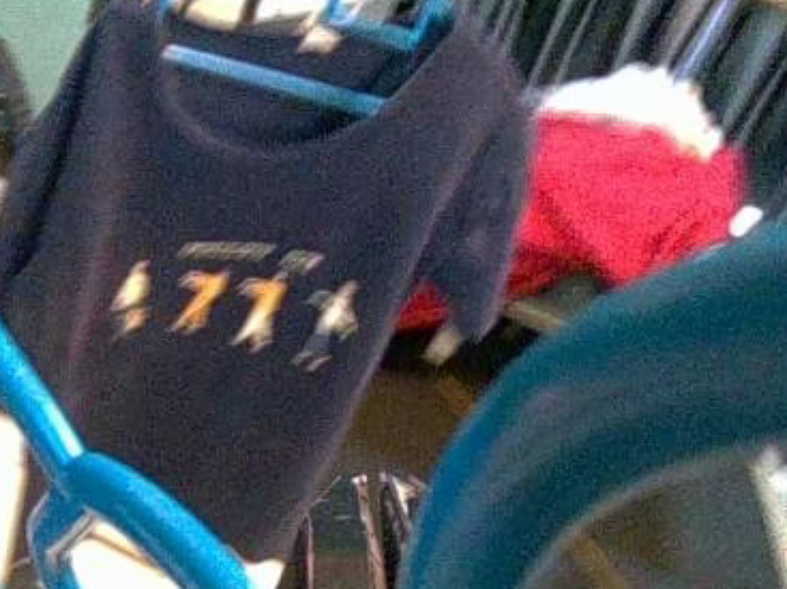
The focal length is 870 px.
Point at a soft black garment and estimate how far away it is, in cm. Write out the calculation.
Pixel: (215, 245)
Endpoints: (63, 84), (395, 317)
Size in the image = √((395 − 63)² + (317 − 84)²) = 406 px
Actual size ≈ 28.4 cm
Distance = focal length × actual size ÷ size in the image = 870 × 28.4 ÷ 406 = 60.9 cm
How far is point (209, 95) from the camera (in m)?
0.571
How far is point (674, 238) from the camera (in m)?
1.567
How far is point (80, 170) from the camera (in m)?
0.567
